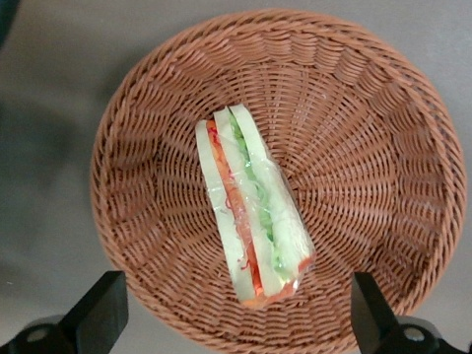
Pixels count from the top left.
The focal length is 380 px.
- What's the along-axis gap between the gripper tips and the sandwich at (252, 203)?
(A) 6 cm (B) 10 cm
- (B) 10 cm
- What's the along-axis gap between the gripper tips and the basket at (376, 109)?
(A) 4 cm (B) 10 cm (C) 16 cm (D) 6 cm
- (C) 16 cm
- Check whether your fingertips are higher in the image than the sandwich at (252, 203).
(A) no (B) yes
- (A) no
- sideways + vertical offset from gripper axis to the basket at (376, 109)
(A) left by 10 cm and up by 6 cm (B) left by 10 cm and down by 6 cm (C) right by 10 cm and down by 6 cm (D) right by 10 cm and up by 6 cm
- (D) right by 10 cm and up by 6 cm
